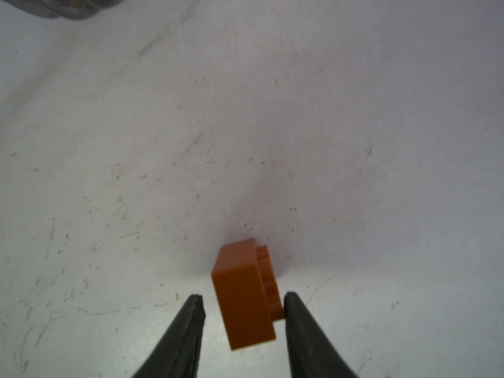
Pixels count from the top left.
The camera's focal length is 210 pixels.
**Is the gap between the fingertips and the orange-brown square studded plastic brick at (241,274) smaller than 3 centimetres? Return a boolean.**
true

